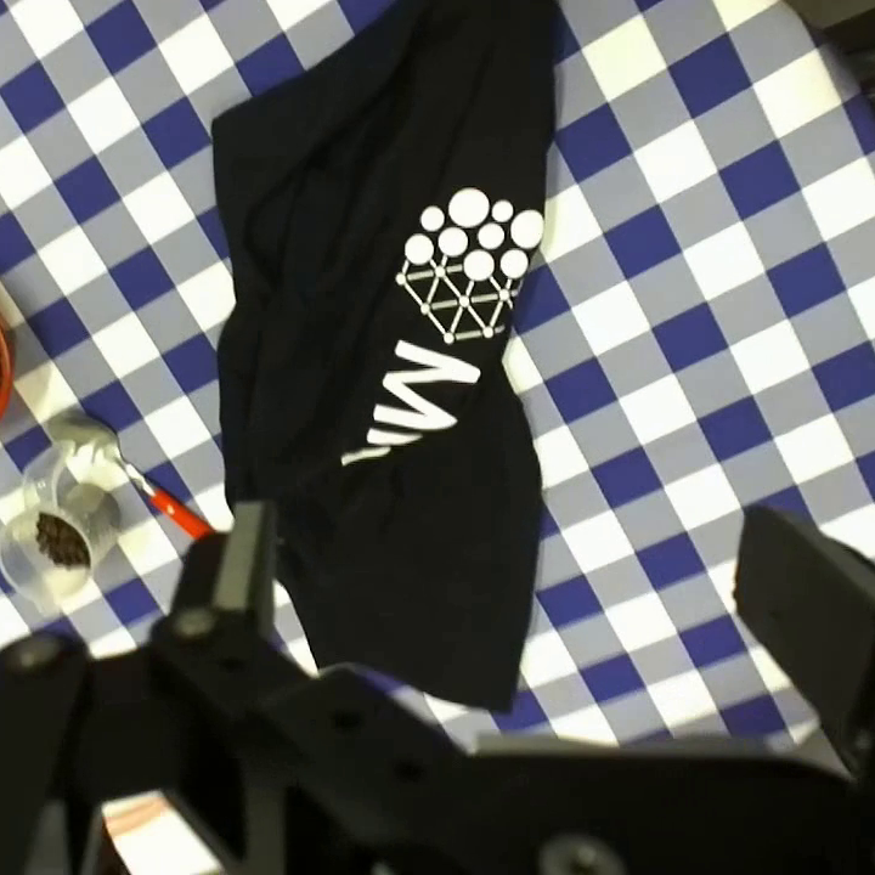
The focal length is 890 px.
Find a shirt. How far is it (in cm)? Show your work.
Pixel: (398, 558)
Edge pixels: (219, 351), (503, 356)
Size in the image = √((503 - 219)² + (356 - 351)²) = 284 px
Real size ≈ 22.8 cm
Depth = focal length · real size / size in the image = 890 · 22.8 / 284 = 71.5 cm
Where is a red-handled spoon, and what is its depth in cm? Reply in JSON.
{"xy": [178, 511], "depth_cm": 78.4}
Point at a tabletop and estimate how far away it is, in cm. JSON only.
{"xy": [676, 463], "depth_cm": 70.5}
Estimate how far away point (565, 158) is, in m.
0.66
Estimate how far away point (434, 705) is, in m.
0.80
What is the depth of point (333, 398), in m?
0.69
